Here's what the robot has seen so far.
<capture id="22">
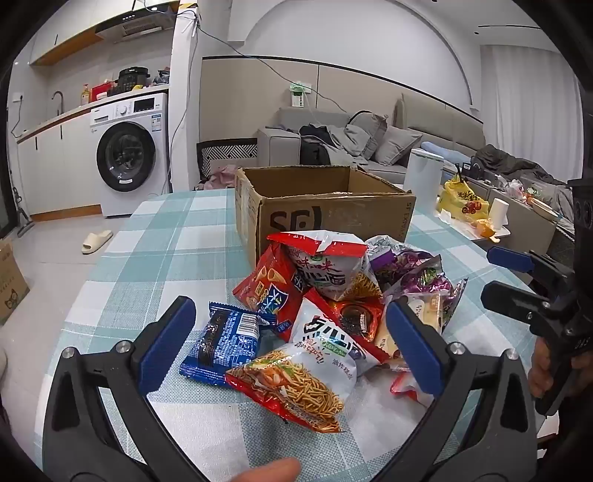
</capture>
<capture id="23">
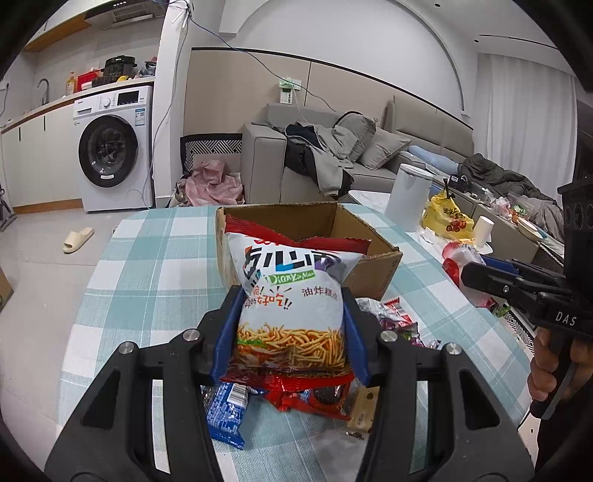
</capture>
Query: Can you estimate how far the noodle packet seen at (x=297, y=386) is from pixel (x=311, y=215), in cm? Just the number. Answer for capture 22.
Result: 19.3
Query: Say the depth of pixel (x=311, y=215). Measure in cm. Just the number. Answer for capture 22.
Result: 27.6
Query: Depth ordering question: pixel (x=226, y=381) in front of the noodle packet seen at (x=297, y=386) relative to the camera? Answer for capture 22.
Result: No
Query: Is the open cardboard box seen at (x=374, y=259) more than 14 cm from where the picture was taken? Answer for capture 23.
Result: Yes
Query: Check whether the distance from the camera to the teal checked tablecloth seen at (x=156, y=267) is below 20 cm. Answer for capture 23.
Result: No
